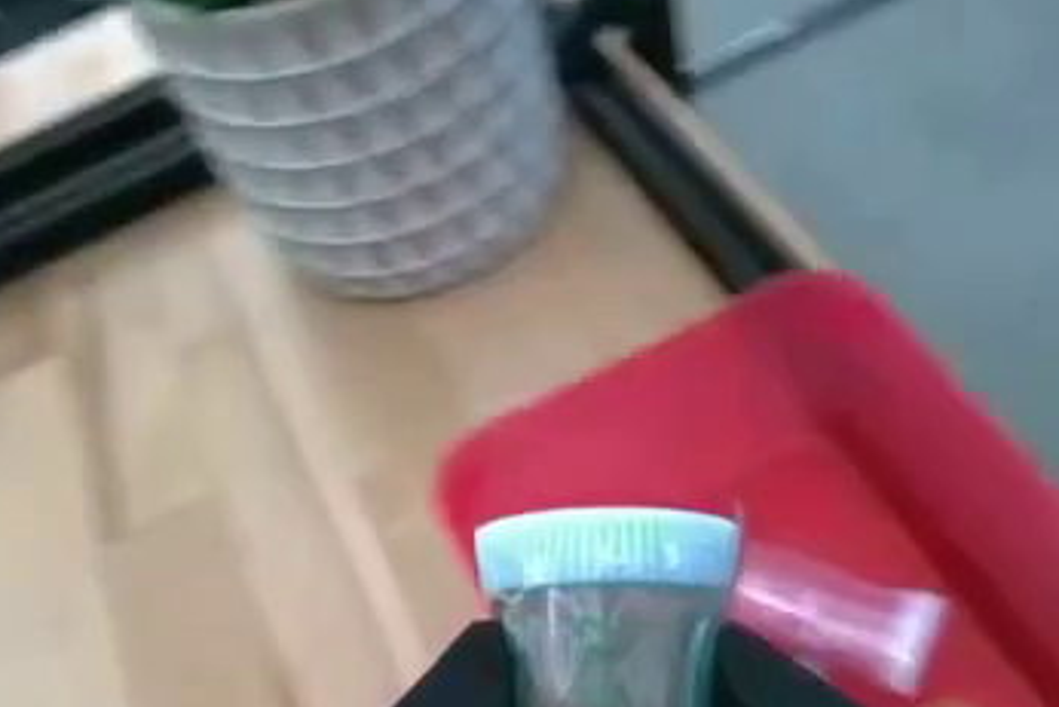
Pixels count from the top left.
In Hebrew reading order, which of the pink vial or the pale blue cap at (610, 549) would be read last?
The pale blue cap
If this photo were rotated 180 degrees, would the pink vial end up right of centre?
No
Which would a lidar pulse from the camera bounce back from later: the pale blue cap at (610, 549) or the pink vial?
The pink vial
